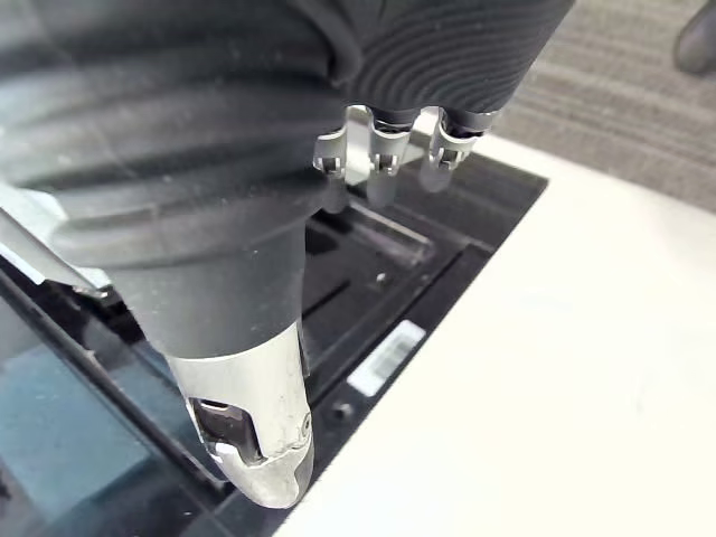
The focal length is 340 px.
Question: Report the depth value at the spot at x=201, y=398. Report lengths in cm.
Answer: 6.5

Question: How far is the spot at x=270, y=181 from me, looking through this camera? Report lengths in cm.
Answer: 4.8

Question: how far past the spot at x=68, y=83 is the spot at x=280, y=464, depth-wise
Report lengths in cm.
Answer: 4.8

